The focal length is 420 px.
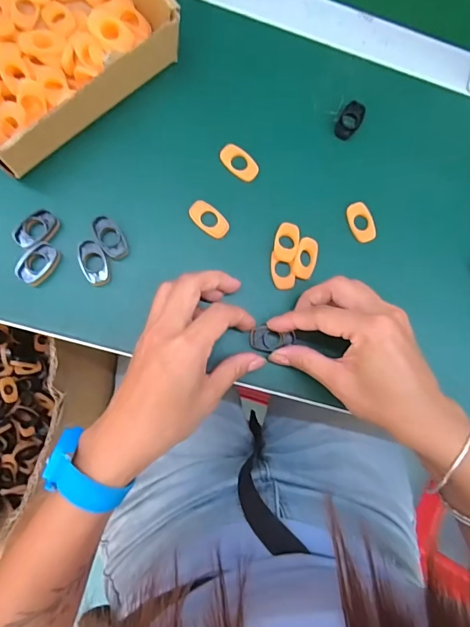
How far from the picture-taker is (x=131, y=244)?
1.088ft

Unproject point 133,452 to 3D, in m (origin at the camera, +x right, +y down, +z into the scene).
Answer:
(-0.063, 0.087, 0.261)

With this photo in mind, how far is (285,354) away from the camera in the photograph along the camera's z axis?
313mm

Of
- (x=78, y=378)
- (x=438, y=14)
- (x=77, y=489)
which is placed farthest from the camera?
(x=438, y=14)

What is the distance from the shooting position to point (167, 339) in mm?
268

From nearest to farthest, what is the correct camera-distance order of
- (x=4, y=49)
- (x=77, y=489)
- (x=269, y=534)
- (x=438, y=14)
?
(x=77, y=489)
(x=4, y=49)
(x=269, y=534)
(x=438, y=14)

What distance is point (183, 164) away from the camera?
0.335m

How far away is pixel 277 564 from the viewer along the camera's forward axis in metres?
0.340

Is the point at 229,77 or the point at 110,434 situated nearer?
the point at 110,434

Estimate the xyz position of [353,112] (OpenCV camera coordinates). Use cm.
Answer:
(9.9, -16.8, 35.0)

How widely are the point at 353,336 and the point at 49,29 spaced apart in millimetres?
321

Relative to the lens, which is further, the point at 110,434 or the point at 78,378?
the point at 78,378

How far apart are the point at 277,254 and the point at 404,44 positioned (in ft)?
0.747

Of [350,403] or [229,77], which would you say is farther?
[229,77]

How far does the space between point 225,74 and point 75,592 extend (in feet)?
1.286

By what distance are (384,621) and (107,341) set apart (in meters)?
0.244

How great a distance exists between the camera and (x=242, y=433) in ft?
1.692

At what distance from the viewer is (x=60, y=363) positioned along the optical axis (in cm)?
37.6

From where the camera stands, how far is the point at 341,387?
283mm

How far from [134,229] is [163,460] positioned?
10.01 inches

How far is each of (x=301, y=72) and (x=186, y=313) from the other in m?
0.226

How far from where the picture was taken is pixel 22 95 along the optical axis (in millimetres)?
291

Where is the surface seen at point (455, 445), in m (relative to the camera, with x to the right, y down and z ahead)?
(0.145, 0.087, 0.276)
